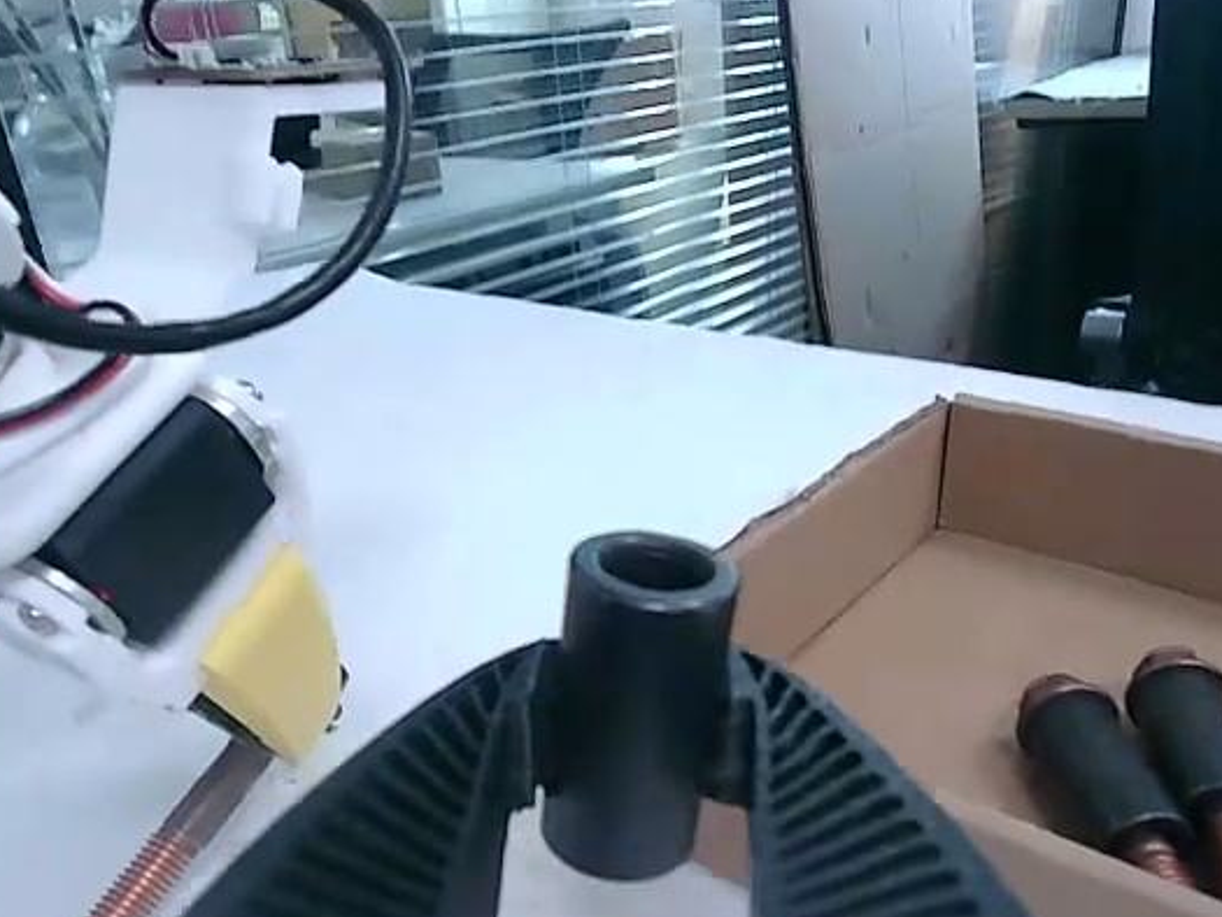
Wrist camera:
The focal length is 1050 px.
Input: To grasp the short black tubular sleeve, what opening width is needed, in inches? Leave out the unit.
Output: 0.7
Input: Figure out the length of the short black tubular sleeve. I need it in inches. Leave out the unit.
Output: 1.6
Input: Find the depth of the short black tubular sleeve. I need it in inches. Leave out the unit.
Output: 4.4
